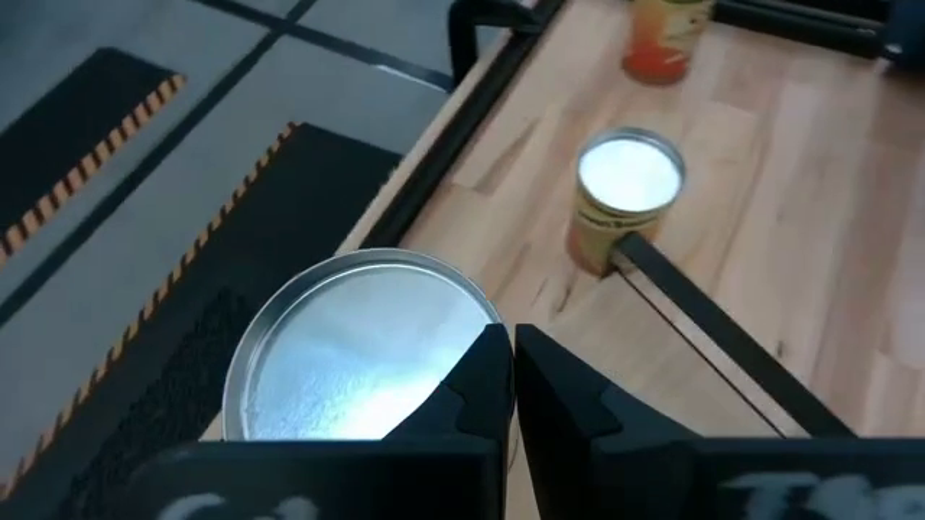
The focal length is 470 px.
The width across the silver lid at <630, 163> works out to 6 centimetres.
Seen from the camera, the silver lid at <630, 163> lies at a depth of 30 centimetres.
